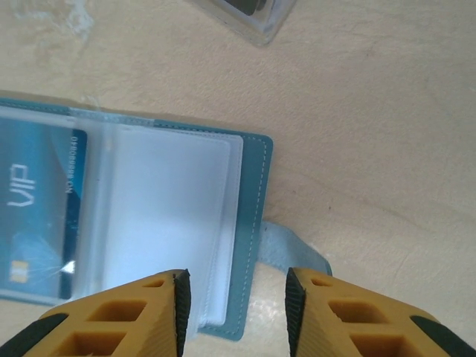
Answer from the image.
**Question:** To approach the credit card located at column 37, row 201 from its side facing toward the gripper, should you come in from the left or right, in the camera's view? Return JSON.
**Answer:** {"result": "right"}

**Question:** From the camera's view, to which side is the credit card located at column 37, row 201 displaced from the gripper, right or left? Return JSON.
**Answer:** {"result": "left"}

